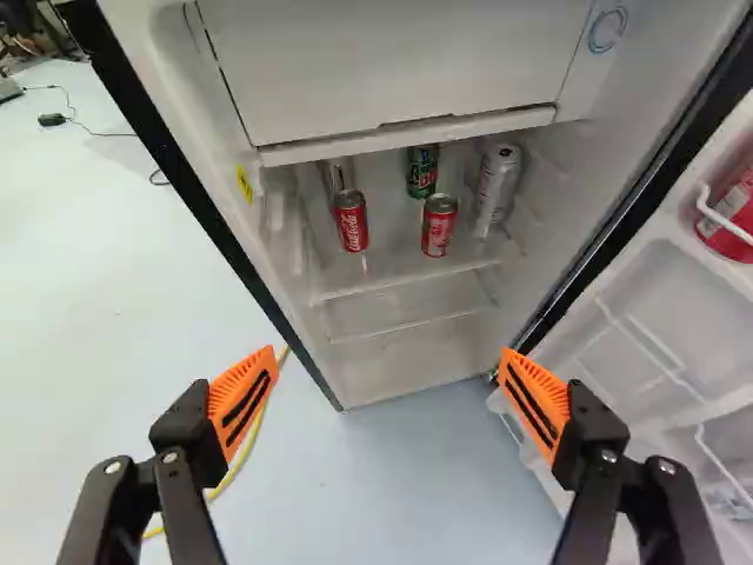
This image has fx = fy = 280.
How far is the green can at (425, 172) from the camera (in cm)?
57.8
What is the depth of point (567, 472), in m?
0.114
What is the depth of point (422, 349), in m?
0.833
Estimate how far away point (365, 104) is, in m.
0.263
